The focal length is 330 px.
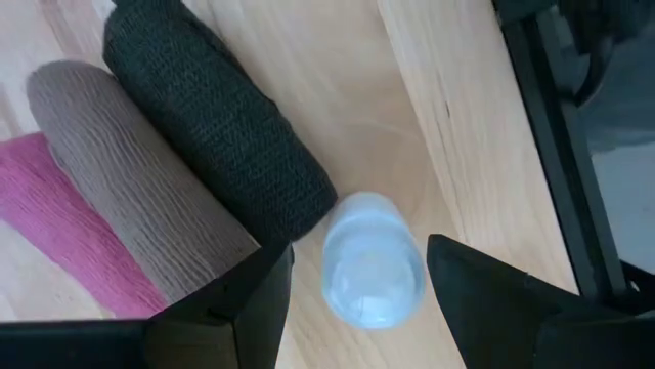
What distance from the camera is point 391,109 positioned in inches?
5.67

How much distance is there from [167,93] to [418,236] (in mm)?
120

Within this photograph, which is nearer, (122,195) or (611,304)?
(122,195)

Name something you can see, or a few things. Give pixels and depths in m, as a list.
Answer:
- tiny white round plastic bottle [372,261]: 0.106 m

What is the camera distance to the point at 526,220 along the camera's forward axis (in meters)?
0.15

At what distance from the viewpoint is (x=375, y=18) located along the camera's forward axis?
13.7cm

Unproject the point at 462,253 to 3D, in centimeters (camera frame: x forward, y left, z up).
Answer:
(8.8, -3.5, -1.7)

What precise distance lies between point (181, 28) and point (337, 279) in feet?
0.33

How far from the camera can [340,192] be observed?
15.3 centimetres

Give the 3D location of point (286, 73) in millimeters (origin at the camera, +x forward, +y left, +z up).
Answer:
(144, 19, 50)

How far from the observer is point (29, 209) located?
12.8cm

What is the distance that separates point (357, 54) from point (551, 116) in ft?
0.28

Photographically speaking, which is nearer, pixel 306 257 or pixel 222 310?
pixel 222 310

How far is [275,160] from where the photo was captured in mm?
118

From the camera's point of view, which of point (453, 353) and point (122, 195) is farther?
point (453, 353)

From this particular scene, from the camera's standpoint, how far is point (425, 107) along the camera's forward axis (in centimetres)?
14.3

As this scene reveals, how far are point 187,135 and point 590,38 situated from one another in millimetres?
152

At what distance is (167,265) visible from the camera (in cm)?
11.0
